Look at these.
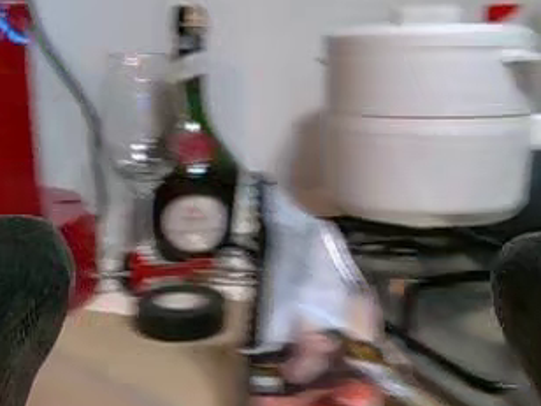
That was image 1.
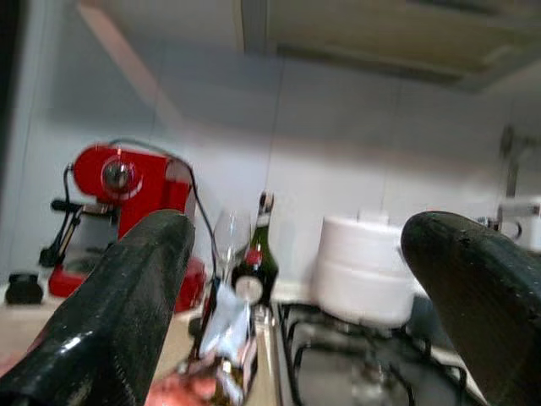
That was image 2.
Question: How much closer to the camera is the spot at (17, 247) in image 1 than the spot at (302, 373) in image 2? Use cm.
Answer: 35.6 cm.

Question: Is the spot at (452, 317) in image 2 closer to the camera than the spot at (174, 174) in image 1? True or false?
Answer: True.

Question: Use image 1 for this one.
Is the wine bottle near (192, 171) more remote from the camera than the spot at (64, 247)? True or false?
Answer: True.

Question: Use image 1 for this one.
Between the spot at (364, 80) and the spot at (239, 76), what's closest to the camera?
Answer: The spot at (364, 80).

